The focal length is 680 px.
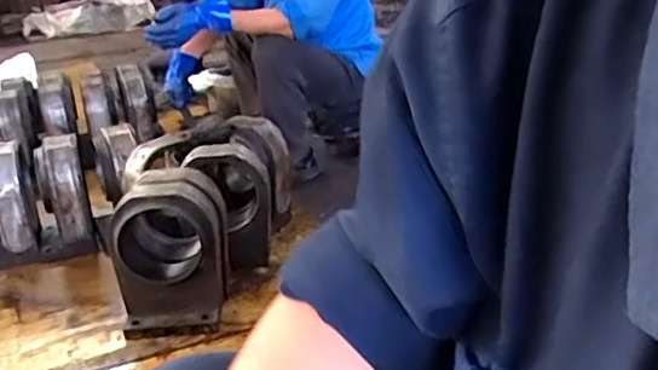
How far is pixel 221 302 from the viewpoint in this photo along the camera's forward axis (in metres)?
1.462

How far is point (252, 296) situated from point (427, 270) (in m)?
1.256

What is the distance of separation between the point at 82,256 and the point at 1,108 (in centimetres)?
81.4

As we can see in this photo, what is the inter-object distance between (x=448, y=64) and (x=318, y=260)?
0.147 m

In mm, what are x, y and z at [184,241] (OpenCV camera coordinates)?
(-331, 129, 1563)

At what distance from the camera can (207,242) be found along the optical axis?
1435 mm

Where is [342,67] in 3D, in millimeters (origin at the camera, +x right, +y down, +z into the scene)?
(43, -366, 2121)

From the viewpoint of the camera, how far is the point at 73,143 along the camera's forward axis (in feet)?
5.653

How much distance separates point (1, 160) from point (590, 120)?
5.729 feet

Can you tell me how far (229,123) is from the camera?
5.695 ft

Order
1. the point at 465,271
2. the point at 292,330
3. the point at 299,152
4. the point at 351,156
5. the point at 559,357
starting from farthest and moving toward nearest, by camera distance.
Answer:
the point at 351,156 > the point at 299,152 > the point at 292,330 > the point at 465,271 > the point at 559,357

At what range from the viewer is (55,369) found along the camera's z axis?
1327mm

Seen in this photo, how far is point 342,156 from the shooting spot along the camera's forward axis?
8.025 feet

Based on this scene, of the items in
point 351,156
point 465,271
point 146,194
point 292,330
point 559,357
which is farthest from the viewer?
point 351,156

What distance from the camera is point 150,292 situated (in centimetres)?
141.0

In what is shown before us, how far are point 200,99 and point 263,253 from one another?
4.341 ft

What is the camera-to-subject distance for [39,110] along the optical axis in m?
2.377

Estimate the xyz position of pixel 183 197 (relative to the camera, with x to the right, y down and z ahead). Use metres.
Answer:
(-0.297, 0.026, 1.389)

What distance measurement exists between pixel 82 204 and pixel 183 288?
0.459 meters

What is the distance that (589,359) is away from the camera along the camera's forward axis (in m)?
0.258

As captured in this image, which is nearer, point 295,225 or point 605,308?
point 605,308

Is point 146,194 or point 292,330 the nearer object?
point 292,330

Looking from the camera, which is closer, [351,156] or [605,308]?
[605,308]
